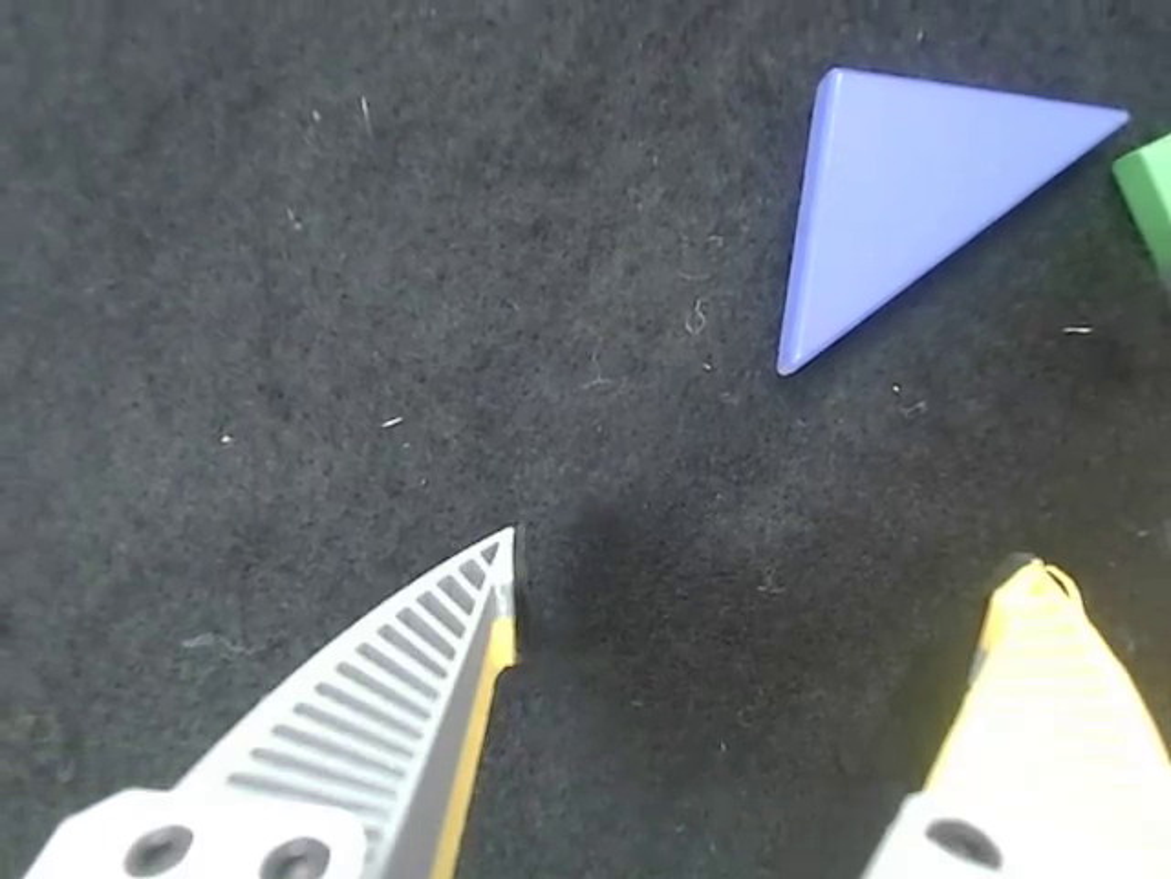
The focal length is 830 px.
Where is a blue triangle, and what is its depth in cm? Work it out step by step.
Position in the image: (917, 163)
Opposite edges: (827, 76), (957, 248)
Size in the image = √((957 − 827)² + (248 − 76)²) = 216 px
Actual size ≈ 3.4 cm
Depth = focal length × actual size ÷ size in the image = 830 × 3.4 ÷ 216 = 13.1 cm
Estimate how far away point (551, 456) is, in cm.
13.9
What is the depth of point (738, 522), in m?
0.140
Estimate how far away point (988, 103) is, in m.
0.129
